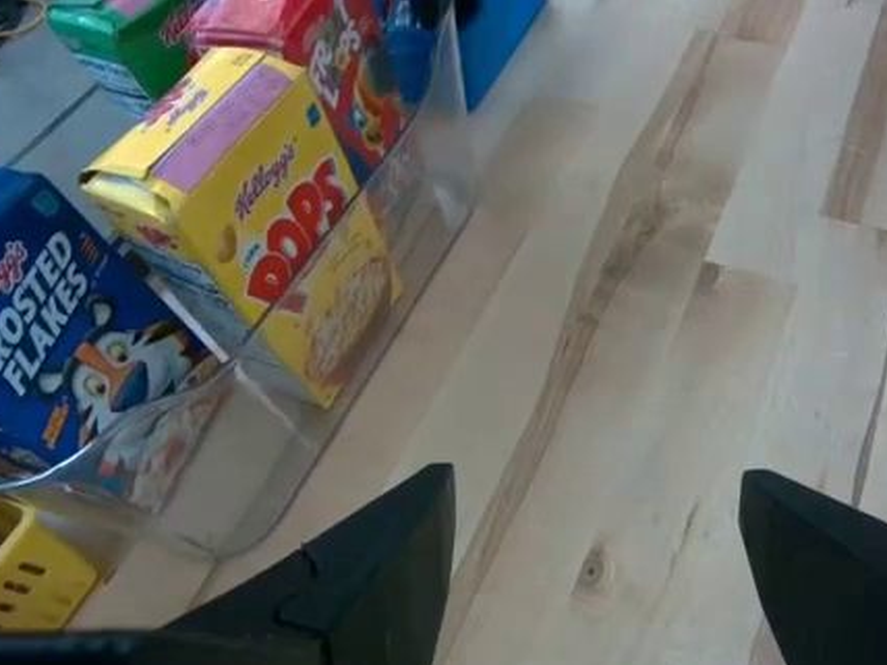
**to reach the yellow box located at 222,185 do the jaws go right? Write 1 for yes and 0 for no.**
0

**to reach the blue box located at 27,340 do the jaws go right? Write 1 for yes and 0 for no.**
0

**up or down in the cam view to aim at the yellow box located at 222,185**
up

